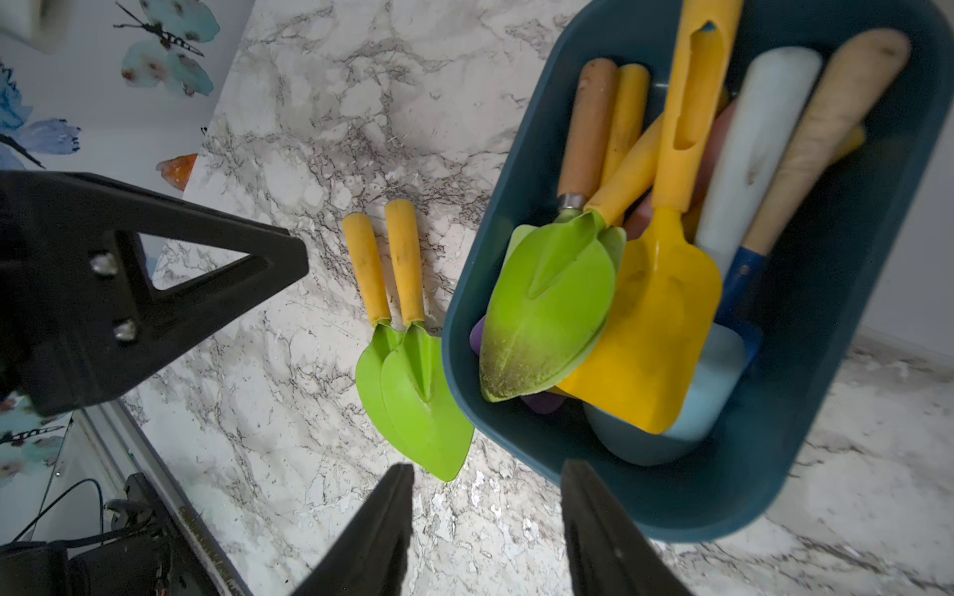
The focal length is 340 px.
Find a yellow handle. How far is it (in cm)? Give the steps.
Position in the image: (399, 209)
Endpoints: (397, 199), (415, 321)
Apparent size = √((415 - 397)² + (321 - 199)²) = 123 px
True size ≈ 9.7 cm
Distance from the camera = focal length × true size / apparent size = 340 × 9.7 / 123 = 26.8 cm
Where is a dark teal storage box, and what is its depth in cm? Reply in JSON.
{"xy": [693, 499], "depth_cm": 15.5}
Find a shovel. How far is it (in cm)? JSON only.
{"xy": [435, 429], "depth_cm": 24.3}
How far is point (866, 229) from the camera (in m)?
0.134
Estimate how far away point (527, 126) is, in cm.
19.1
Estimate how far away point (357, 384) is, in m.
0.260
